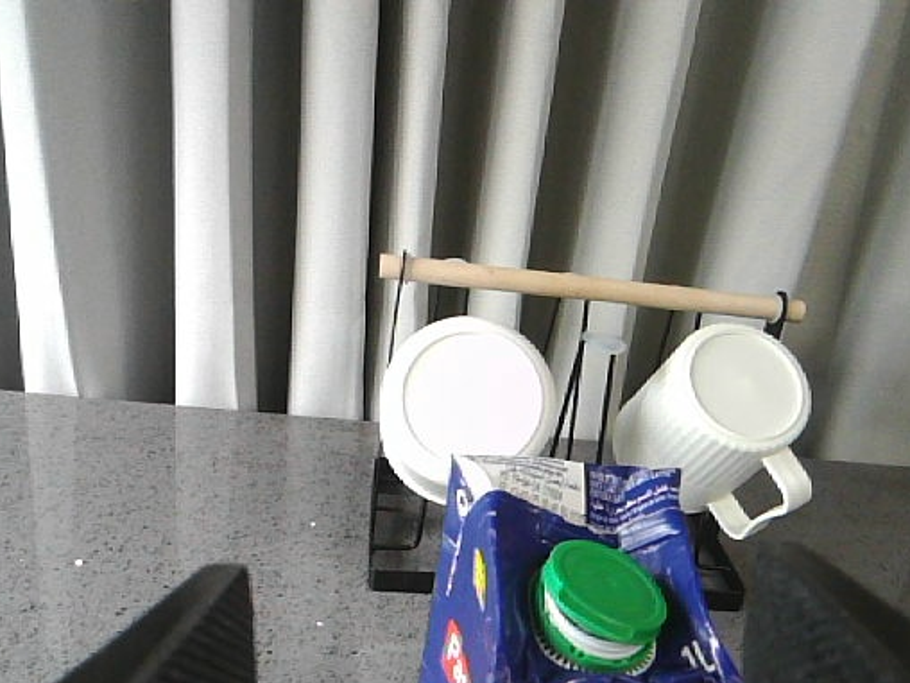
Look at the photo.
1. How far past the fingertips, in the pointing direction, is the cup seen at (x=721, y=413)? [meters] Digits only.
0.319
2. Does the cup seen at (x=721, y=413) sit on the left-hand side of the gripper in this picture?
No.
